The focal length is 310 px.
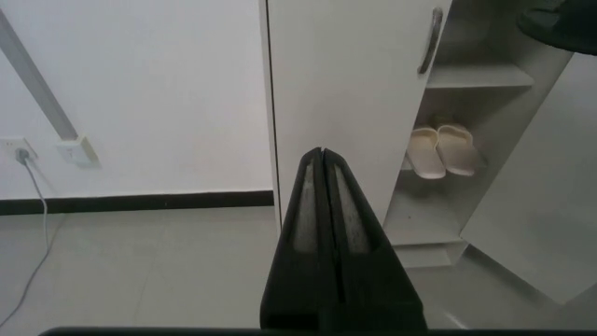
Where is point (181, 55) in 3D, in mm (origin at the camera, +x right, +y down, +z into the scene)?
(-255, -258, 680)

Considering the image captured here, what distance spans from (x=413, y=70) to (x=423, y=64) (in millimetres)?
15

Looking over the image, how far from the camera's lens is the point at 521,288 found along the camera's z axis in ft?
2.774

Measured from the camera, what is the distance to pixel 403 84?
0.457 meters

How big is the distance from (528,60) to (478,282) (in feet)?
1.973

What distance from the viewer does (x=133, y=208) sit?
100.4 cm

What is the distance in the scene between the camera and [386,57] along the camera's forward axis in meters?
0.423

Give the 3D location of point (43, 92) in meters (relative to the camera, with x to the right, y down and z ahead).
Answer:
(-0.594, -0.186, 0.712)

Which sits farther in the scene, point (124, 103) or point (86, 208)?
point (86, 208)

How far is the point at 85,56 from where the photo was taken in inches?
26.46

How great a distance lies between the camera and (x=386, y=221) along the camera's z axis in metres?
0.826

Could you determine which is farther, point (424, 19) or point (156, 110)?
point (156, 110)

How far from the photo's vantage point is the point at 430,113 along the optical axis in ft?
2.666

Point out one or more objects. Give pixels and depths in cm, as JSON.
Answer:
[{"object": "white shelf", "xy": [475, 75], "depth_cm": 56.8}]

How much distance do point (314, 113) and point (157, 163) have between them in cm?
60.9

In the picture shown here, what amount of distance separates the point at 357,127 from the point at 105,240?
859mm

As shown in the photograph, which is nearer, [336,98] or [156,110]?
[336,98]

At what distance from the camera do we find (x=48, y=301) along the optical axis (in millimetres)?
816
